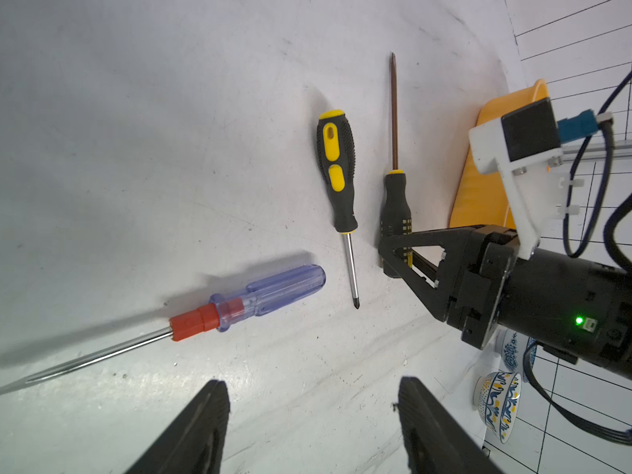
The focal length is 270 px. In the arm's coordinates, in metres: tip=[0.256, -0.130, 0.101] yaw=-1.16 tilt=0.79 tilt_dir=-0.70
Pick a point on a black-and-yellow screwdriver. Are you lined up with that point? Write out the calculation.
Black-and-yellow screwdriver: pixel (336, 155)
Where the gripper would land if lowered vertically: (219, 321)
Error right in the picture ≈ 0.084 m
Error up in the picture ≈ 0.088 m
Picture right, in the arm's axes = (cos(yaw), sin(yaw)) = (cos(-1.16), sin(-1.16)) = (0.399, -0.917)
Picture up, in the arm's axes = (-sin(yaw), cos(yaw)) = (0.917, 0.399)
Move = error right × picture right + error up × picture up = 0.084 × (0.399, -0.917) + 0.088 × (0.917, 0.399) = (0.114, -0.042) m
New position = tip + move = (0.256, -0.130) + (0.114, -0.042) = (0.370, -0.172) m
Length of the move = √(0.114² + (-0.042)²) = 0.121 m
Lined up (within 0.02 m)? 0.121 ≥ 0.02, so no
